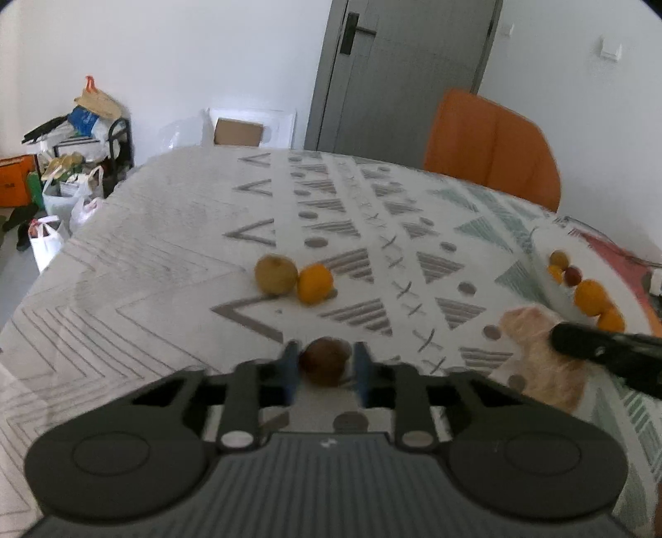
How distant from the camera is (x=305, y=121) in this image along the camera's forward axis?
4.828ft

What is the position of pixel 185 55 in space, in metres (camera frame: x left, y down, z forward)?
(0.718, -1.118, 1.130)

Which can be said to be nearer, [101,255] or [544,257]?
[101,255]

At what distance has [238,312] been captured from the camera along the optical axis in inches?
7.21

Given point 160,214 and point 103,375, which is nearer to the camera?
point 103,375

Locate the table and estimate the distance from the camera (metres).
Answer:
(173,231), 0.233 metres

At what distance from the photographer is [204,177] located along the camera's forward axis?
1.029 ft

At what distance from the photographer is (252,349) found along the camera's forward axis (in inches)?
6.59

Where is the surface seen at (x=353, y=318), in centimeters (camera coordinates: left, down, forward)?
(-1.6, 2.7, 20.1)

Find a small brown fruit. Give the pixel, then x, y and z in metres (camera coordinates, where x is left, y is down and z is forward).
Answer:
[325,361], at (0.002, 0.039, 0.140)

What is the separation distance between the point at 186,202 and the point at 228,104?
4.621 ft

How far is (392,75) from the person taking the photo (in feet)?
4.35

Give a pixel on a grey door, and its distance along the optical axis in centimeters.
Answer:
(397,70), 130.4 centimeters

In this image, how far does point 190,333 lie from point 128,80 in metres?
1.77

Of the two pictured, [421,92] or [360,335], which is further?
[421,92]

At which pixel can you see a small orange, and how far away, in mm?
[315,283], 198 mm

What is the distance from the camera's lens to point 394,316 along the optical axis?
21.0 centimetres

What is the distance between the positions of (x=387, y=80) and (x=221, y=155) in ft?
4.49

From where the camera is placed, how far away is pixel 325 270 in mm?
204

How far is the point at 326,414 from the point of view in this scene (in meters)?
0.15

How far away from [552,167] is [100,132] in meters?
1.87

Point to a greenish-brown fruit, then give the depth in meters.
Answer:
[275, 275], 0.194 meters
